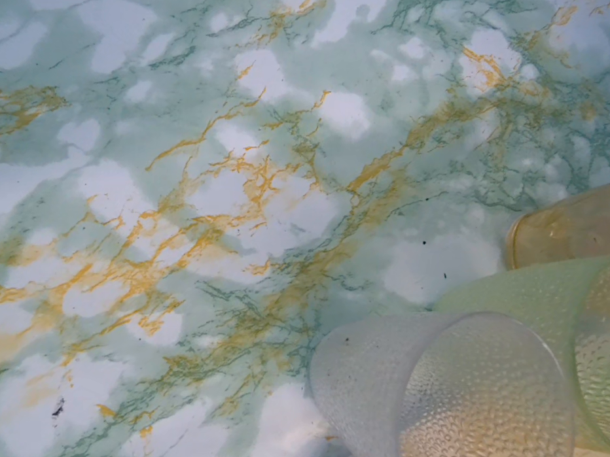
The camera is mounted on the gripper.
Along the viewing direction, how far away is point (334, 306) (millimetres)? 259 mm.
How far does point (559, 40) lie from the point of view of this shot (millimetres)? 359 mm.
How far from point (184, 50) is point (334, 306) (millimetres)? 158 mm.
